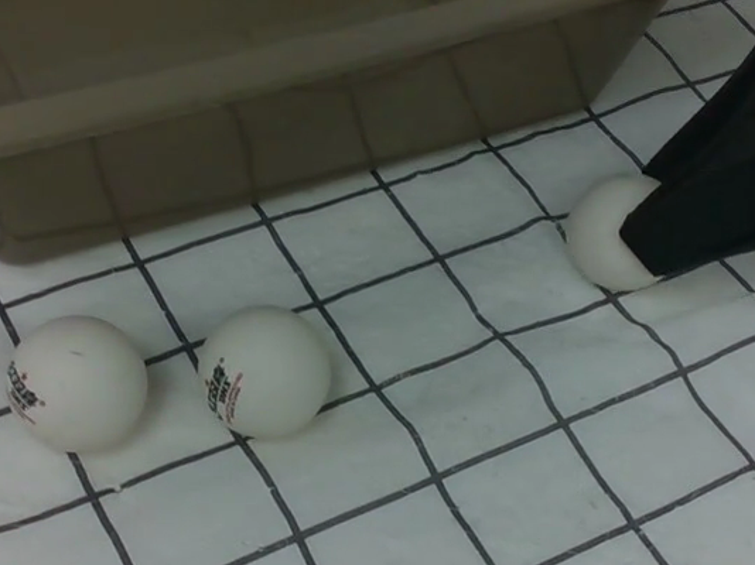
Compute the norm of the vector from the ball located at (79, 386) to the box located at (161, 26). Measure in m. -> 0.205 m
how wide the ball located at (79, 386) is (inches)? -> 1.5 in
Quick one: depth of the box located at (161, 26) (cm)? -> 50.9 cm
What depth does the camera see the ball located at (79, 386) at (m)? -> 0.360 m
